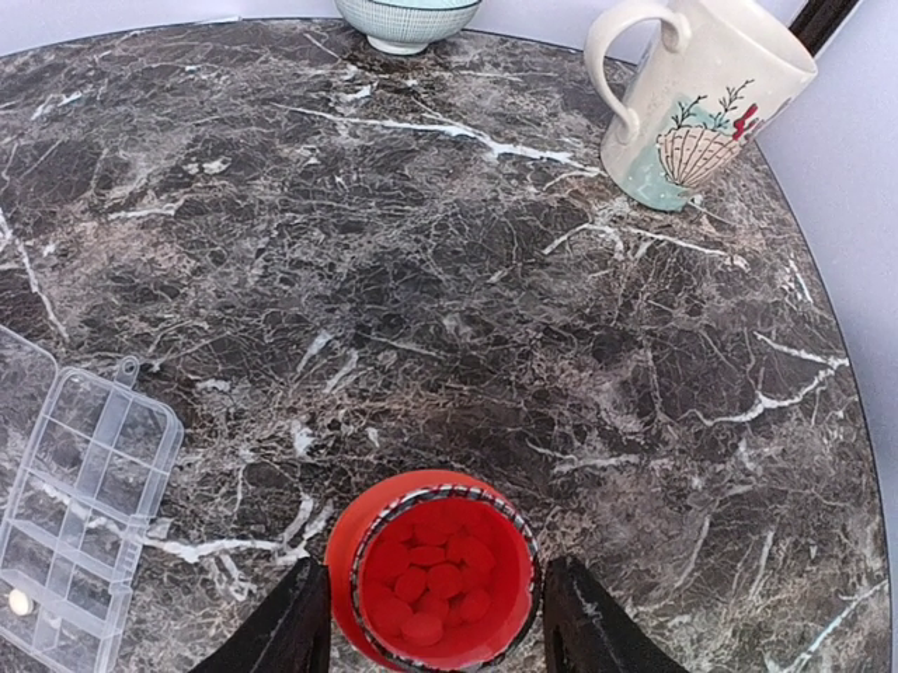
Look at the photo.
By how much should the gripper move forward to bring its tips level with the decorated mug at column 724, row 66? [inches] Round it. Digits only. 6
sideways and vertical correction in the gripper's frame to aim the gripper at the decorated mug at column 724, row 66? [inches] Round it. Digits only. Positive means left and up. [-6, 5]
